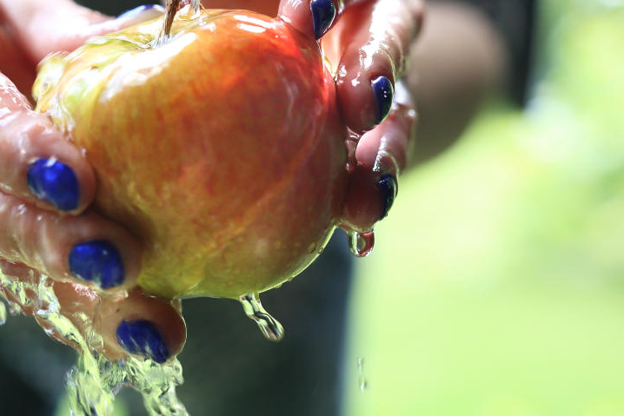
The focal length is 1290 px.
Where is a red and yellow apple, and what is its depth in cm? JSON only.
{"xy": [208, 146], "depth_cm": 32.1}
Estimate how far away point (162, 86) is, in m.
0.323
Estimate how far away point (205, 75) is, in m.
0.325
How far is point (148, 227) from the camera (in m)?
0.329
